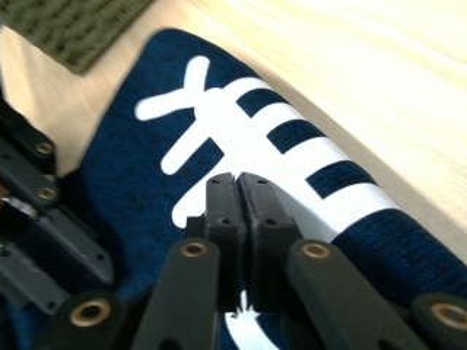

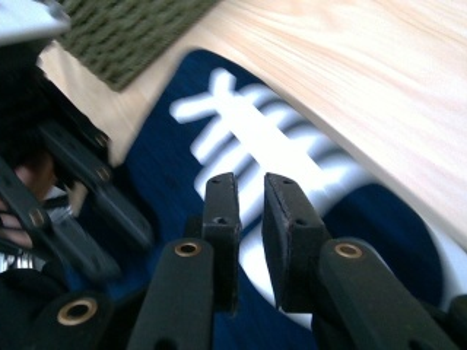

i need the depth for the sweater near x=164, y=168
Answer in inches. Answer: 8.5in
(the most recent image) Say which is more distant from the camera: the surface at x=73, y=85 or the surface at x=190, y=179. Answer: the surface at x=73, y=85
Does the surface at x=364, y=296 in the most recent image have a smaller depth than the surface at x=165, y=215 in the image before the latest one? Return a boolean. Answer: true
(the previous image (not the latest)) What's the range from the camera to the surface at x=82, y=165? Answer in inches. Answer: 6.7in
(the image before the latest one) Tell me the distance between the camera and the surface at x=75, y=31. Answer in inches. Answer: 8.9in
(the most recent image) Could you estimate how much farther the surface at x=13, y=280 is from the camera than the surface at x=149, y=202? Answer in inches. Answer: 4.4in
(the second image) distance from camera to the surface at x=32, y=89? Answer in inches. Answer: 6.9in
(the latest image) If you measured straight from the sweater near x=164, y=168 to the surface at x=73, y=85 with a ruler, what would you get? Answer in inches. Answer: 8.6in
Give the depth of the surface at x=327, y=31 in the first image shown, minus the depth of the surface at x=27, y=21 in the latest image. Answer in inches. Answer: 0.9in
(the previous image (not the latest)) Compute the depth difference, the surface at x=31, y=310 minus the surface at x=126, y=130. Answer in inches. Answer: -1.5in
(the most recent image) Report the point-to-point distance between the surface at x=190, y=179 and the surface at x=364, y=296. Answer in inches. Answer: 6.2in
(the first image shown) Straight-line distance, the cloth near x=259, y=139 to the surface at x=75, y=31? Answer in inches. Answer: 7.7in
